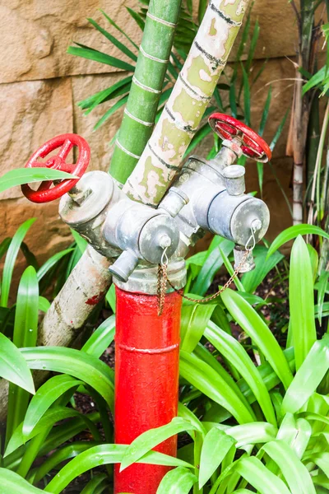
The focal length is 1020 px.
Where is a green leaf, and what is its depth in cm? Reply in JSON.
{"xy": [22, 340], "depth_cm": 212.7}
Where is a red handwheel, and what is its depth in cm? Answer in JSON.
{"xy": [57, 164], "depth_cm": 169.9}
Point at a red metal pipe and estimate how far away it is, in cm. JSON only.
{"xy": [145, 380], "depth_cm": 184.7}
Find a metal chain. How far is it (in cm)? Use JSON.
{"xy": [180, 292], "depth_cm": 182.6}
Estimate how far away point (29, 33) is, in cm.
252.0
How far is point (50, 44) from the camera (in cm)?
256.3
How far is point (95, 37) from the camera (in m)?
2.63
